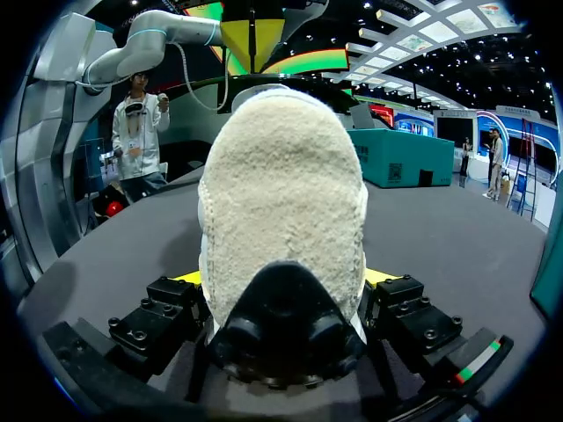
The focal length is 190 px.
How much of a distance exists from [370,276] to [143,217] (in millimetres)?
367

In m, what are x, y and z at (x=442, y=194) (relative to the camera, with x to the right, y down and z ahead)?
(0.396, -0.022, 0.340)

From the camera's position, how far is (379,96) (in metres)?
5.467

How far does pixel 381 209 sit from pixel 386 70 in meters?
7.796

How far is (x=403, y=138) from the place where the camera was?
356 mm

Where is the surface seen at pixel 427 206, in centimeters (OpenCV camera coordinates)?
(27.7, 0.5, 28.1)

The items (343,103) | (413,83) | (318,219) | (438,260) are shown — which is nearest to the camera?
(318,219)

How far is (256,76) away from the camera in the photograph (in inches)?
85.16

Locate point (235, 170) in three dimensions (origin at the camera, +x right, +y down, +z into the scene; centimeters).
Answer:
(-1.8, -1.2, 6.7)

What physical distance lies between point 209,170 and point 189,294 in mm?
55

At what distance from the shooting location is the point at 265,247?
0.202ft

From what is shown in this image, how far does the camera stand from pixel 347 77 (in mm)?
5406

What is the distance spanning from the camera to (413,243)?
178 mm

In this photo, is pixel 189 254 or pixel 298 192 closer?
pixel 298 192

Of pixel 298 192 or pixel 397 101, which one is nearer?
pixel 298 192

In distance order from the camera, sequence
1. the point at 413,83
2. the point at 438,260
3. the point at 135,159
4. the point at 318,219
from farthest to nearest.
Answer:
1. the point at 413,83
2. the point at 135,159
3. the point at 438,260
4. the point at 318,219

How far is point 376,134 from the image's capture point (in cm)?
39.4

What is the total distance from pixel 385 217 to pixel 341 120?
260.8 centimetres

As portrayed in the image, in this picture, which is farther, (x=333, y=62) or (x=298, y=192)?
(x=333, y=62)

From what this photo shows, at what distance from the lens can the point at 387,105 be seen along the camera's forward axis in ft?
18.045

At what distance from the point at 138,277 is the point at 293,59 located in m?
6.769

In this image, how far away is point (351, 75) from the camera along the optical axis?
5.344 meters

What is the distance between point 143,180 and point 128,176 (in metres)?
0.152
